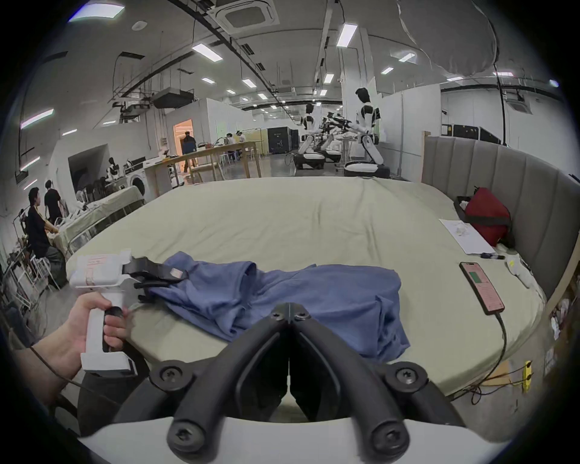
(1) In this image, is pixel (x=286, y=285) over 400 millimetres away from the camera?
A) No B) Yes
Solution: A) No
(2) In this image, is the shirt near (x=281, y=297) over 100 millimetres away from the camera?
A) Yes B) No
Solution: A) Yes
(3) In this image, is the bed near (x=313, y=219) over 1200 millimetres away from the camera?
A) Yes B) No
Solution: B) No
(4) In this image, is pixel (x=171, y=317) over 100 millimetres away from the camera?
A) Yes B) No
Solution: A) Yes
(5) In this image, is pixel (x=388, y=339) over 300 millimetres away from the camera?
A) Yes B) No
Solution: B) No
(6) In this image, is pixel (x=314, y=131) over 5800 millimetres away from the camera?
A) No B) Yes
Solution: A) No
